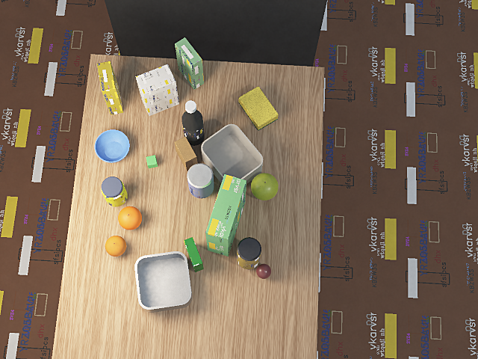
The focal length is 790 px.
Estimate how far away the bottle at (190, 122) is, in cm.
225.2
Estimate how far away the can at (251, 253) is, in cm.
216.4
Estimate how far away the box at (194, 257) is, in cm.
223.1
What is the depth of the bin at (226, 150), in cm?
233.0
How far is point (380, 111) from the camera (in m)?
3.16
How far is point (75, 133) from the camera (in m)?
3.12
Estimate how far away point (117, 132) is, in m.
2.34
